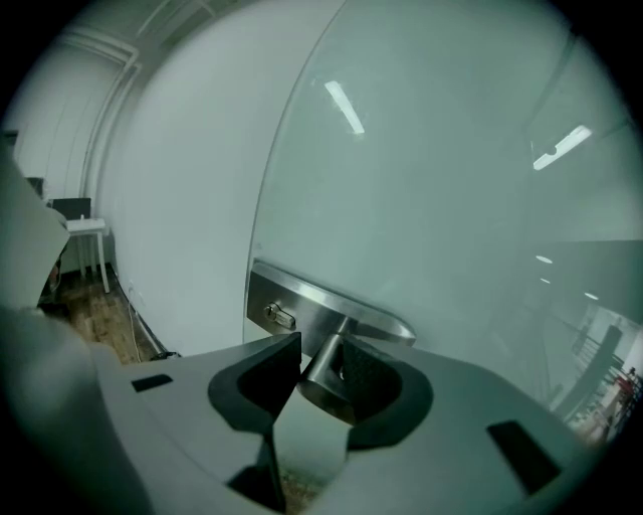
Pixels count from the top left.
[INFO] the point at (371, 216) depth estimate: 10 in
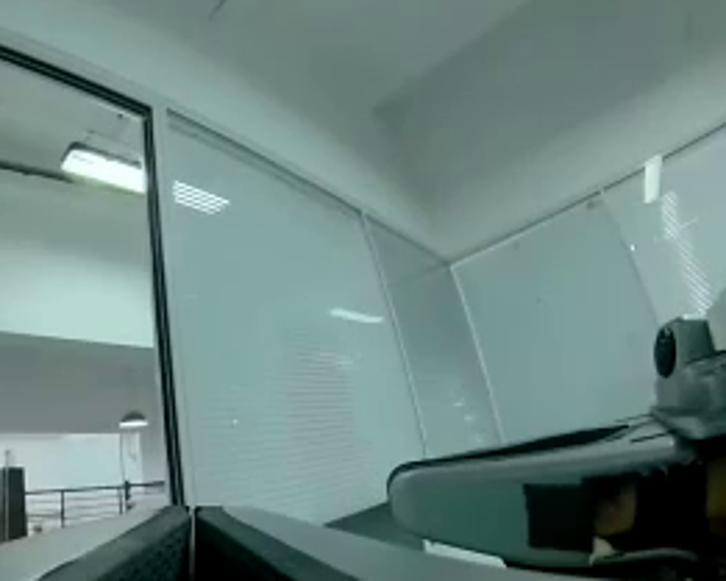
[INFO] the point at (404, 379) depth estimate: 77 in
